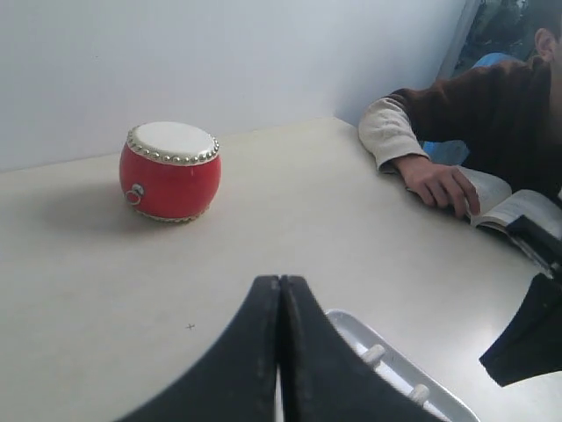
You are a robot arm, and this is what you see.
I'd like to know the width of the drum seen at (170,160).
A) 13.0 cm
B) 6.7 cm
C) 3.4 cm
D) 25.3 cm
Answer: A
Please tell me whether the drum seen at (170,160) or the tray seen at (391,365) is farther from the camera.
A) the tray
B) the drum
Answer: B
